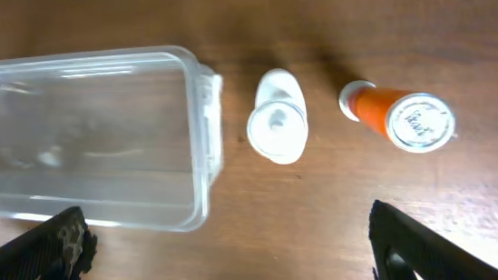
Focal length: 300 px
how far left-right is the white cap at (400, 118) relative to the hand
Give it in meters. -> 0.084 meters right or so.
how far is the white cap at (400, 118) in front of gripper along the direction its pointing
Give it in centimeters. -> The white cap at (400, 118): 4.9 centimeters.
